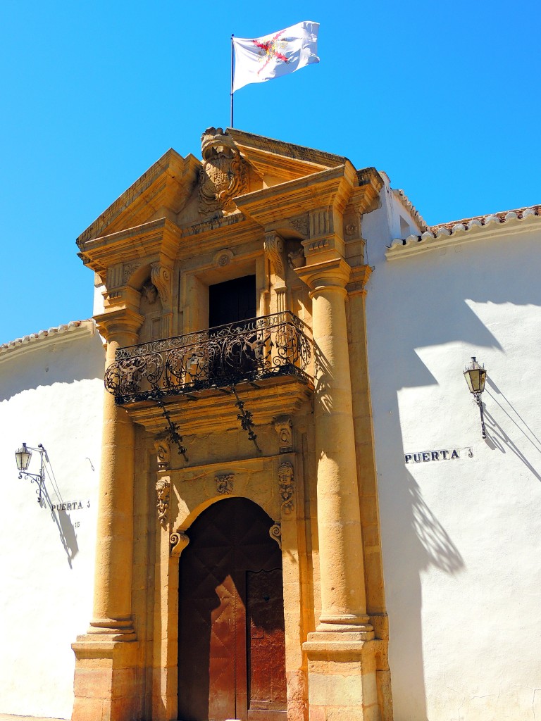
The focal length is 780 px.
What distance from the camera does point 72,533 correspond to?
1116 centimetres

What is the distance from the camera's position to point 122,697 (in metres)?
9.57

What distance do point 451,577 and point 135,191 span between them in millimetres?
7000

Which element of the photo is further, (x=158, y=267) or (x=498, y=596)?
(x=158, y=267)

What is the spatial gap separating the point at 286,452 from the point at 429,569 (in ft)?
7.21

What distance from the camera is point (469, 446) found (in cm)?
865

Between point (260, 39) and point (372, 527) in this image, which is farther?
point (260, 39)

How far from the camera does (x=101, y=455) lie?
10734 mm

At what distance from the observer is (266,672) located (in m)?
9.20

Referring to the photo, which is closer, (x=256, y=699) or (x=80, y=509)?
(x=256, y=699)

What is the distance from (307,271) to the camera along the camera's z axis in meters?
9.88

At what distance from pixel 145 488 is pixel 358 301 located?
3794mm

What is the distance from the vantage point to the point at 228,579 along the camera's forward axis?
9758mm

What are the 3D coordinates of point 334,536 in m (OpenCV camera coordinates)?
(0.71, 1.97, 8.73)

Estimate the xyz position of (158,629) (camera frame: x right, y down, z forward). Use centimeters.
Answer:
(-141, 339, 985)

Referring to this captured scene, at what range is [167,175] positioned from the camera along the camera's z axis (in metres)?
11.4

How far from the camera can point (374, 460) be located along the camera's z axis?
30.2ft

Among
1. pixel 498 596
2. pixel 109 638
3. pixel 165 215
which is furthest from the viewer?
pixel 165 215

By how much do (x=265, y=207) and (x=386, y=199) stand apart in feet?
5.21

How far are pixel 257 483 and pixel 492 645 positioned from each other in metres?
3.29

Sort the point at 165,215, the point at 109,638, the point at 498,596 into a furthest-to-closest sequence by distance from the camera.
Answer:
the point at 165,215 > the point at 109,638 > the point at 498,596

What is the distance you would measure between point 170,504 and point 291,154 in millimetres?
4901

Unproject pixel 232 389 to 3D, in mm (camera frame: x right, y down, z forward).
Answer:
(-462, 350, 9570)
